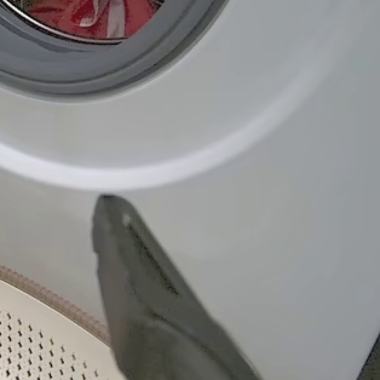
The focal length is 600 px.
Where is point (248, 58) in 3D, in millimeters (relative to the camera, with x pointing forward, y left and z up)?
(401, -36, 82)

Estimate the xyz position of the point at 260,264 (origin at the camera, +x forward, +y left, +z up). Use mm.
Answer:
(479, -46, -53)

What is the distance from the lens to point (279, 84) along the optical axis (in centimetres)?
39.8

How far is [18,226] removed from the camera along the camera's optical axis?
1.914ft

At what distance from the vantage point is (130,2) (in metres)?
0.59

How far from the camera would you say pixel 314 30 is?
0.37 m

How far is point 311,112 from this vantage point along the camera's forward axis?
0.39 metres

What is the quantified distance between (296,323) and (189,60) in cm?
21.4

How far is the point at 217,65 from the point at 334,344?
8.76 inches

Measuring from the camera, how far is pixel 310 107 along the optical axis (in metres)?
0.39

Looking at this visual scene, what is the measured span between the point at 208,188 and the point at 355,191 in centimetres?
9.2

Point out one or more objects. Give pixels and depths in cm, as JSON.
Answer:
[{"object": "clothes", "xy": [90, 5], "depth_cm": 59.5}, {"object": "washing machine", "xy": [282, 83], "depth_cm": 39.5}]

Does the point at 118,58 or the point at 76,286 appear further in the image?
the point at 76,286

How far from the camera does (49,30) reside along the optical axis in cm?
54.6

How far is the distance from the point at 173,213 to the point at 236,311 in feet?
0.32

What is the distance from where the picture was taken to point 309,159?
40.9cm

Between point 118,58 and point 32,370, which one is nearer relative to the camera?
point 118,58
